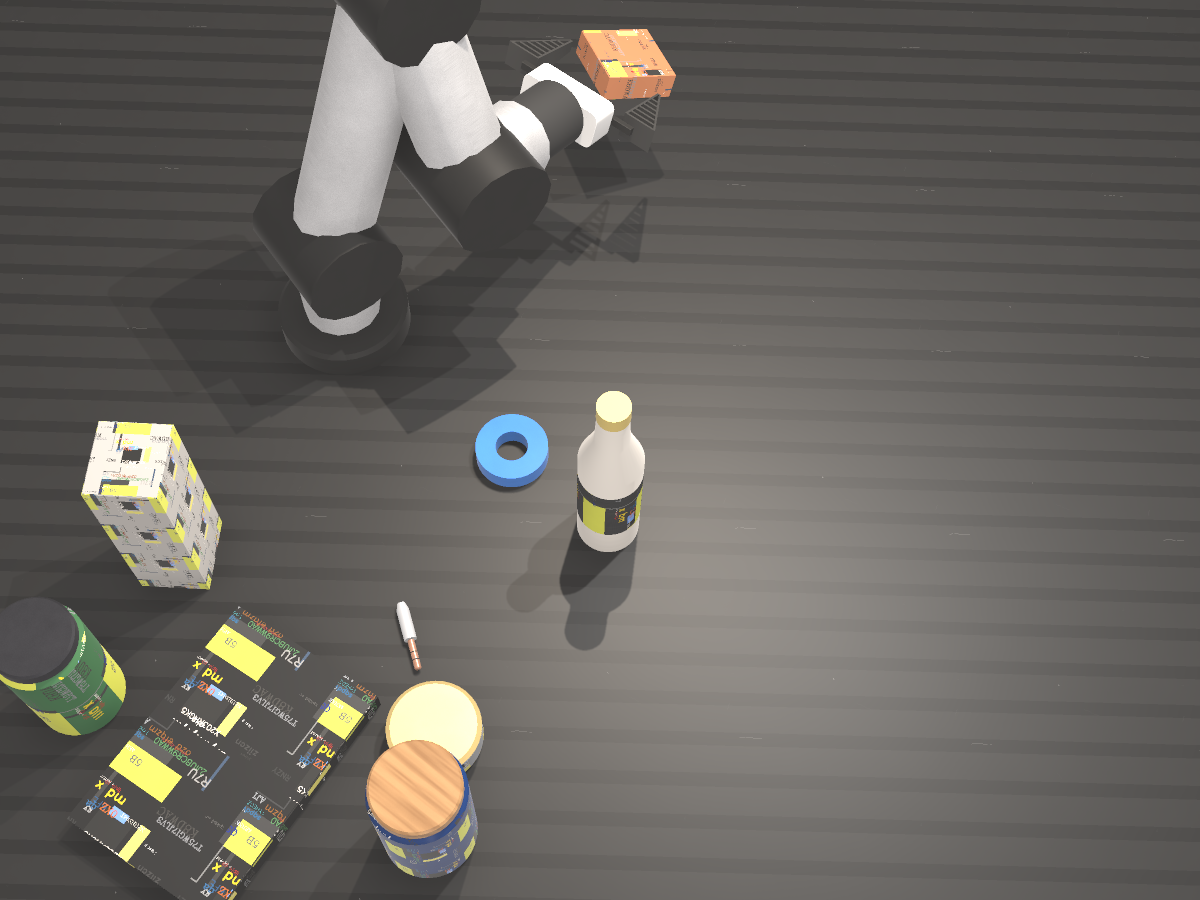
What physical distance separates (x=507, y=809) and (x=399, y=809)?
0.17 metres

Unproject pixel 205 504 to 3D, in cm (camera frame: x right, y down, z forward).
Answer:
(-36.4, 5.0, 135.3)

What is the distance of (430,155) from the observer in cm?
127.3

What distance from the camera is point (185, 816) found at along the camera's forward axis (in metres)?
1.26

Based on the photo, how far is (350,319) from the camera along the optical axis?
57.25 inches

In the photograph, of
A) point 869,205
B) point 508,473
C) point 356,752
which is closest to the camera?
point 356,752

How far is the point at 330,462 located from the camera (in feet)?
4.75

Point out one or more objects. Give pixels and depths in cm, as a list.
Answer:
- bottle [610, 477]: 127.7 cm
- box [152, 504]: 121.9 cm

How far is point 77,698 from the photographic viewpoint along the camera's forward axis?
4.080 ft

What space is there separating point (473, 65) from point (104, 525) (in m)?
0.50

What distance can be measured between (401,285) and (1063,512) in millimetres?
700

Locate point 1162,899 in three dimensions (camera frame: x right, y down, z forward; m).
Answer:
(0.485, 0.388, 1.265)

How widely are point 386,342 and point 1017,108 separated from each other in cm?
77.2

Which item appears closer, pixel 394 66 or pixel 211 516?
pixel 394 66

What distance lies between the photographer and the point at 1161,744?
132.9cm

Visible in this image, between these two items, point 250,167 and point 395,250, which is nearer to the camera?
point 395,250

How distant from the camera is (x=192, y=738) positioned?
50.84 inches

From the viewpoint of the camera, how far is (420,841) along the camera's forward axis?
1.15m
